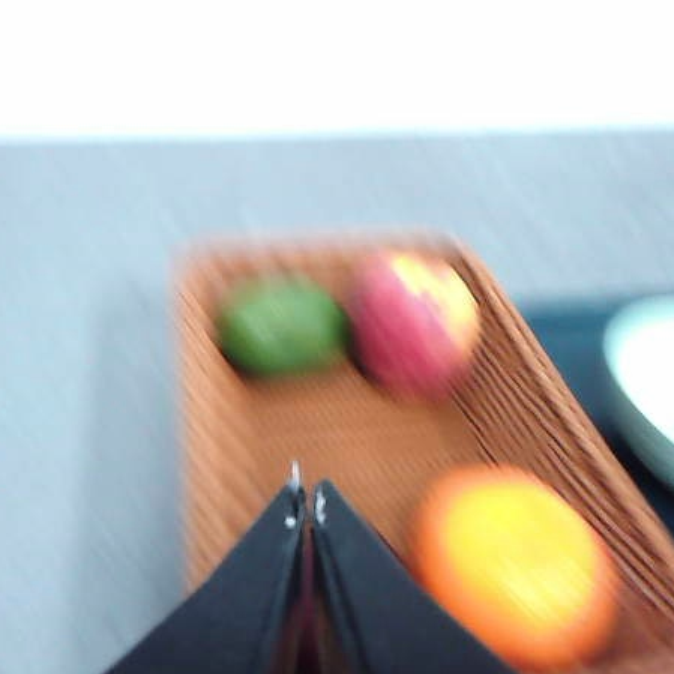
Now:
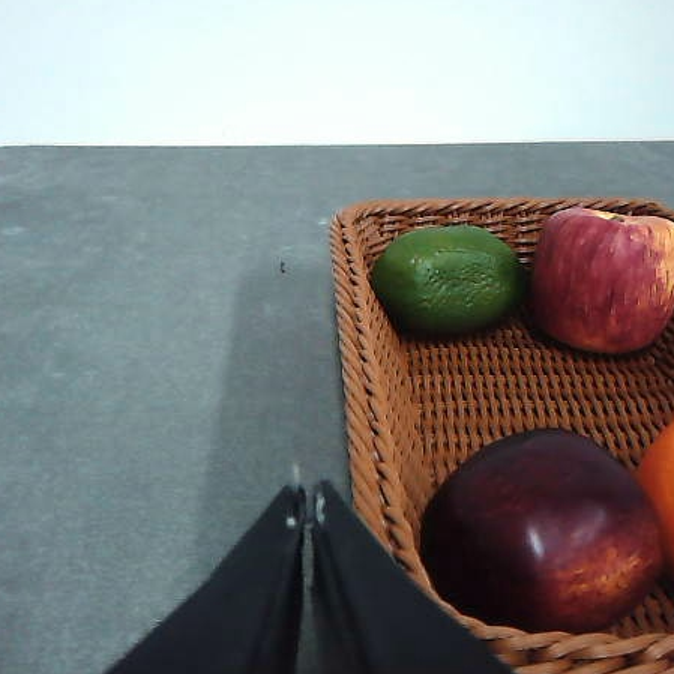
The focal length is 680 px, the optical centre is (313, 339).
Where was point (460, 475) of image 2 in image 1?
hidden
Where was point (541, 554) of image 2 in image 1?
hidden
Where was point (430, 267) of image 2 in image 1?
[264, 330]
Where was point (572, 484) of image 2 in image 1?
hidden
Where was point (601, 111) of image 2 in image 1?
[442, 102]
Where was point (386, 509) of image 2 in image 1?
hidden
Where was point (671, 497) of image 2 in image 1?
[429, 565]
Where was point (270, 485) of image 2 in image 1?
[128, 544]
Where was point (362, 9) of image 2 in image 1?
[210, 3]
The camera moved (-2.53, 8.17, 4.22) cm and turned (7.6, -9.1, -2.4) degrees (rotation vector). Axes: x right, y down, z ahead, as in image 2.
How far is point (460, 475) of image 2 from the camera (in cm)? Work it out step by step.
Match in image 1: hidden, so can't triangulate
Depth by eye ≈ 21.2 cm
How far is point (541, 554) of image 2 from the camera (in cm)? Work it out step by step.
Match in image 1: hidden, so can't triangulate
Depth by eye ≈ 18.6 cm
